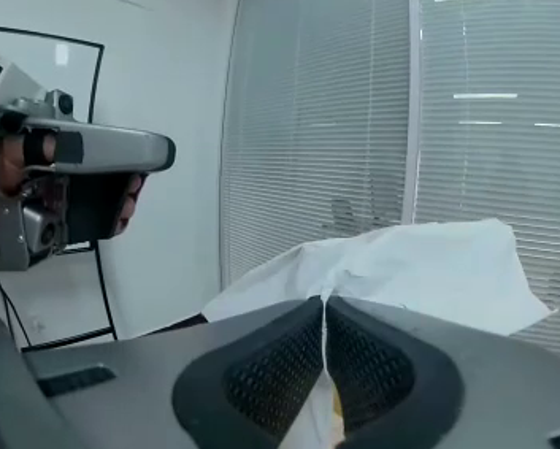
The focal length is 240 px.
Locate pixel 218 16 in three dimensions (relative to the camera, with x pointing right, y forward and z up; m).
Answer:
(-0.483, 1.250, 1.375)

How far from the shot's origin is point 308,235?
103.4 centimetres

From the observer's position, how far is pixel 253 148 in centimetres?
121.9

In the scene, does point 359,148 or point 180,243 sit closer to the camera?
point 359,148

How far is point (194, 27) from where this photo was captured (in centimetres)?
119.9

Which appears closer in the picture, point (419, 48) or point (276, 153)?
point (419, 48)

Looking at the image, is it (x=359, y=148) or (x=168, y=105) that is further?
(x=168, y=105)

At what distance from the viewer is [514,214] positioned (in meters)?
0.502

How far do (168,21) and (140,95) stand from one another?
510mm

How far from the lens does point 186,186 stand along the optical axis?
1417 mm

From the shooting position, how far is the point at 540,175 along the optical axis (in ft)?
1.413

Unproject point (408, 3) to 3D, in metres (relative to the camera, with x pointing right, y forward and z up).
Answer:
(0.457, 0.562, 0.802)

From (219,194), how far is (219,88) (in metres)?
0.684

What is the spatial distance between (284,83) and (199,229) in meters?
1.019

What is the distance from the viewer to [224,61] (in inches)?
52.66

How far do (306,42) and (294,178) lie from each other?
0.650 m

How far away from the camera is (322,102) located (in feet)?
2.909
